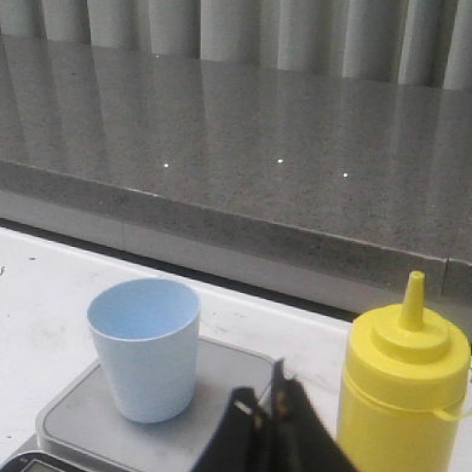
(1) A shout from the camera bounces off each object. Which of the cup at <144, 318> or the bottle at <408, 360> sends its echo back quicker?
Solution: the bottle
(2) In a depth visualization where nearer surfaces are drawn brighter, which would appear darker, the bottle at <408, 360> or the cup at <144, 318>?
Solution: the cup
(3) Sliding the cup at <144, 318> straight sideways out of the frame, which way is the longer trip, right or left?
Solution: right
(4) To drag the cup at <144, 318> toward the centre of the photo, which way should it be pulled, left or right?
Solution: right
